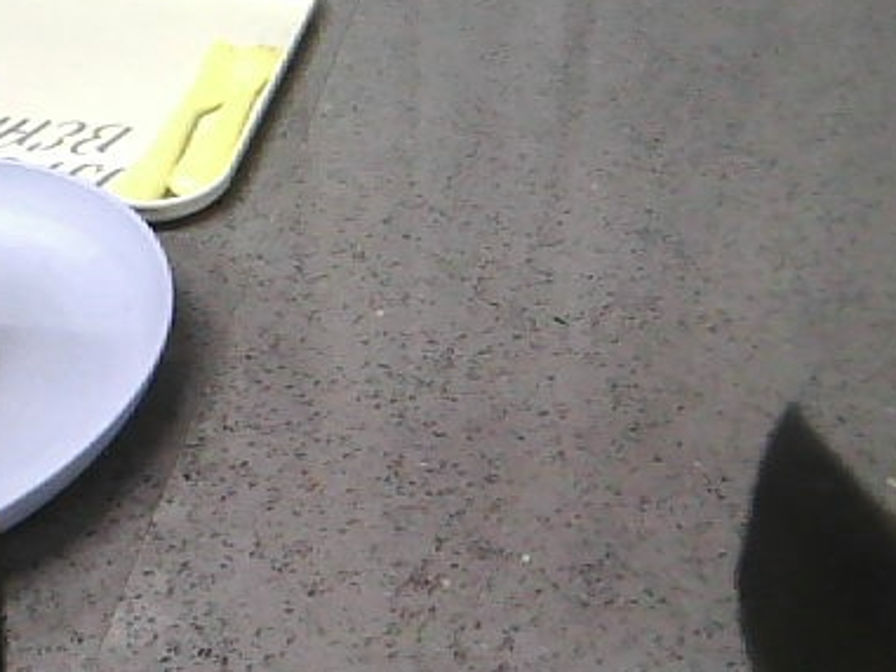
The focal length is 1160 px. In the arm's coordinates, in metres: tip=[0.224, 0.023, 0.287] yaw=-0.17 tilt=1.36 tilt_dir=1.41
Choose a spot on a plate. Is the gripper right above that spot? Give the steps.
Plate: pixel (67, 318)
Spot straight below the gripper: below the picture
Gap right in the picture: about -0.112 m
Gap up in the picture: about 0.264 m
Picture right, in the arm's axes = (cos(yaw), sin(yaw)) = (cos(-0.17), sin(-0.17)) = (0.986, -0.169)
Picture up, in the arm's axes = (-sin(yaw), cos(yaw)) = (0.169, 0.986)
Move = gap right * picture right + gap up * picture up = -0.112 * (0.986, -0.169) + 0.264 * (0.169, 0.986) = (-0.066, 0.279) m
Target = tip + move = (0.224, 0.023) + (-0.066, 0.279) = (0.158, 0.302) m
Distance to move = sqrt((-0.066)^2 + 0.279^2) = 0.287 m
Lined up (within 0.02 m)? 0.287 >= 0.02, so no
